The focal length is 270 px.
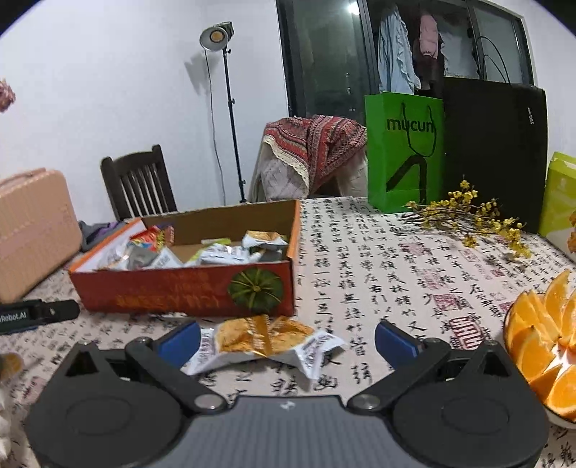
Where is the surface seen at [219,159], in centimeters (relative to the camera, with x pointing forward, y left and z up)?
(174.3, 48.4, 70.8)

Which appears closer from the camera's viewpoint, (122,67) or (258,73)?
(122,67)

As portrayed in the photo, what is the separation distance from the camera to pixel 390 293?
1.018ft

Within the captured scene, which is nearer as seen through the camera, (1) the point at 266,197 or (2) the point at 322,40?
(1) the point at 266,197

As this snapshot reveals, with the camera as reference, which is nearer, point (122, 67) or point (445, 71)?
point (122, 67)

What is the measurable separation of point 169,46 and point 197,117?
0.579m

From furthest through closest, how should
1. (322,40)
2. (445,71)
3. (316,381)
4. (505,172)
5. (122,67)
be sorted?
1. (445,71)
2. (322,40)
3. (122,67)
4. (505,172)
5. (316,381)

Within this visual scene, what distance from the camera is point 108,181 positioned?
0.815 m

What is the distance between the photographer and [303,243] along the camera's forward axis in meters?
0.464

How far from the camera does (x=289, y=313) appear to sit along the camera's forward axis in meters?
0.291

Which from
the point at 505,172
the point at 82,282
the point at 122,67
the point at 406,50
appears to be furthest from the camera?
the point at 406,50

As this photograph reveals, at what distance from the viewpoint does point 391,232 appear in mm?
473

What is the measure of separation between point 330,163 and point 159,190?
0.808 metres

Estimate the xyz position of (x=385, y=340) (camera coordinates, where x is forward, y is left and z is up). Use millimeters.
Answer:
(111, -43, -36)

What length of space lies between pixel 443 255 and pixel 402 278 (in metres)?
0.107

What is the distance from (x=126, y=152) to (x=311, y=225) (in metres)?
0.930

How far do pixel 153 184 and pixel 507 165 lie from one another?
131.5 centimetres

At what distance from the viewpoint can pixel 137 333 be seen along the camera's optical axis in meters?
0.282

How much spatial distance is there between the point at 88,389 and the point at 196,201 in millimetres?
1731

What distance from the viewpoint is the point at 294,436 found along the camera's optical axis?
46mm

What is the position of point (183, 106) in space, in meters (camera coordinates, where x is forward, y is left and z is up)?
(1.395, 0.663, 0.971)

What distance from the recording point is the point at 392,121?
0.471 metres

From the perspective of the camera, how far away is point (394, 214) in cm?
55.5
